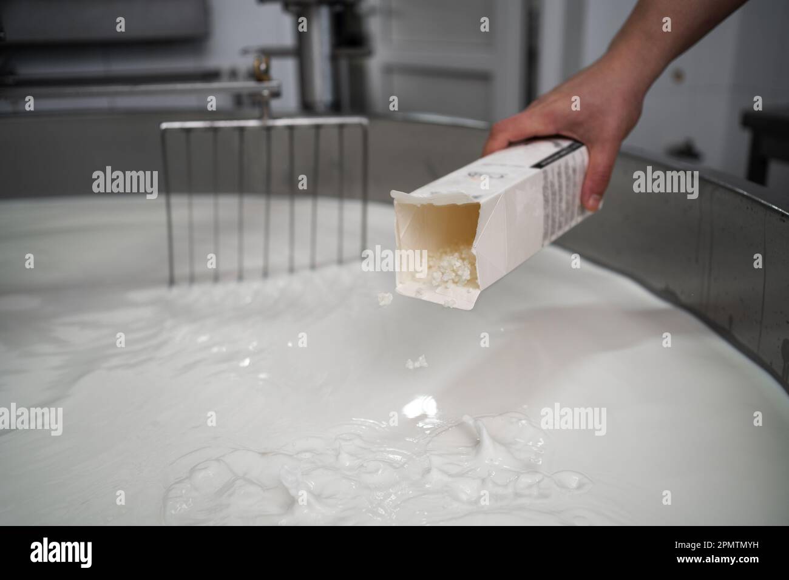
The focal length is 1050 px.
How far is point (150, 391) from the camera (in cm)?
89.2
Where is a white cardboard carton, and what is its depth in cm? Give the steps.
Position in the image: (492, 214)
Opposite edges: (396, 273), (587, 159)
Span in pixels = √((587 - 396)² + (273 - 159)²) = 222 px
Real span ≈ 17.0 cm
Distance = focal length · real span / span in pixels = 1050 · 17.0 / 222 = 80.4 cm
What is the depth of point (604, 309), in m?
1.01
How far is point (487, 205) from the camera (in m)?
0.76
